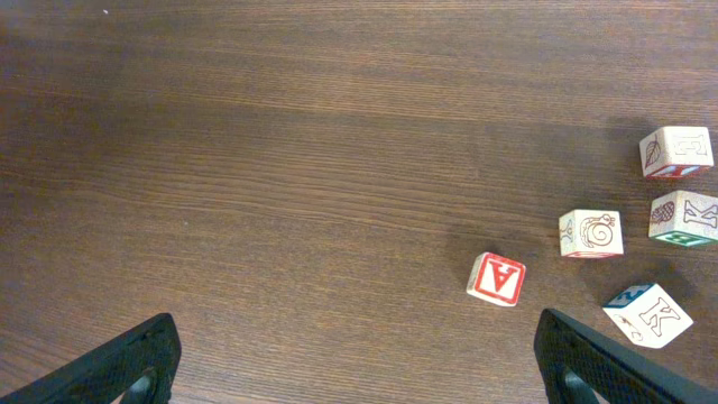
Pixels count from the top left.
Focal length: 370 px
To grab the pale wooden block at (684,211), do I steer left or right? right
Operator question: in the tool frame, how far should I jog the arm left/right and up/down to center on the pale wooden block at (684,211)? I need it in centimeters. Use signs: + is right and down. [23.1, 4.5]
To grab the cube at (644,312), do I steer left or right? right
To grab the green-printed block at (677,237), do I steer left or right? right
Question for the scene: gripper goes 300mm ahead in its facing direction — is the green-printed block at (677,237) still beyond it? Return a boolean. False
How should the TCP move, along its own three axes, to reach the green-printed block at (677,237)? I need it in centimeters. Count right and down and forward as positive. [23.4, 6.7, 15.7]
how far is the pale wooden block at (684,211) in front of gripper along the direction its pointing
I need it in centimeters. 15.7
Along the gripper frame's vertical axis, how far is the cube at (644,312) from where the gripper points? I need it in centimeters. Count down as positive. 9.9
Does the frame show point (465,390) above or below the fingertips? Below
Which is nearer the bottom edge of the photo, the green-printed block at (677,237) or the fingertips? The fingertips
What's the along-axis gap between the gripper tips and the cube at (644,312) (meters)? 0.114
